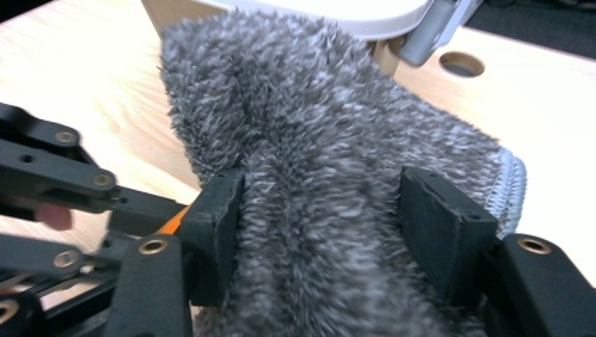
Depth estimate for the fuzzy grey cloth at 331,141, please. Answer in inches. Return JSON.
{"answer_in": 3.7}

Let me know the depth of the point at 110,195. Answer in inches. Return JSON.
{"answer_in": 4.6}

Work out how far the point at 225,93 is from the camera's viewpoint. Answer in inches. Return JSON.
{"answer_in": 4.1}

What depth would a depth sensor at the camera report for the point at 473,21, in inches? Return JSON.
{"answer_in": 64.3}

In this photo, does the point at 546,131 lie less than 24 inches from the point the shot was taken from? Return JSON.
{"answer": true}

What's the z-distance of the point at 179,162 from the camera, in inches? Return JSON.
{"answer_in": 10.5}

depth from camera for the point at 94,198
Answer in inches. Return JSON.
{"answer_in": 4.6}

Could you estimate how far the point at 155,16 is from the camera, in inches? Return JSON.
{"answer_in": 10.0}

